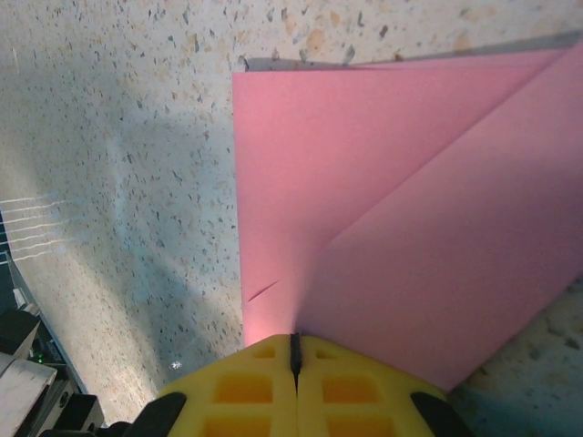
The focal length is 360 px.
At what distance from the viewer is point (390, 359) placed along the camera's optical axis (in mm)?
74

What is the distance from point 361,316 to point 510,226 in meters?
0.036

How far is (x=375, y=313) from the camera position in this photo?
0.243 feet

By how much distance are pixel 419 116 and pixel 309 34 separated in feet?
0.098

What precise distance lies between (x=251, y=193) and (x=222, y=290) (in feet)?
0.136

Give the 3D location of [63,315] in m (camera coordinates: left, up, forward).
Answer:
(0.228, -0.093, 0.350)

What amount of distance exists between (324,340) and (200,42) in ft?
0.279

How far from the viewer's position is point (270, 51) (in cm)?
8.0

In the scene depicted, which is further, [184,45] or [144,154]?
[144,154]

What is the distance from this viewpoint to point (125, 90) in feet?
0.451

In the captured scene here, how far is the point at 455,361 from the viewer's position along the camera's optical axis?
6.4cm

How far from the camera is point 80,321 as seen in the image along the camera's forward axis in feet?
0.969

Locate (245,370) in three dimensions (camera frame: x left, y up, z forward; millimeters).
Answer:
(10, -30, 72)

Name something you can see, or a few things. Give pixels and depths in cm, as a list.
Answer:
- pink paper (392, 183): 6.5 cm

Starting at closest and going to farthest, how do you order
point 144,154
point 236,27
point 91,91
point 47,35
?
point 236,27 → point 144,154 → point 91,91 → point 47,35

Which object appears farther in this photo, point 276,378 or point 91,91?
point 91,91

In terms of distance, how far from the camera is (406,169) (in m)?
0.063

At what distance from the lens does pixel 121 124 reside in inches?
5.79
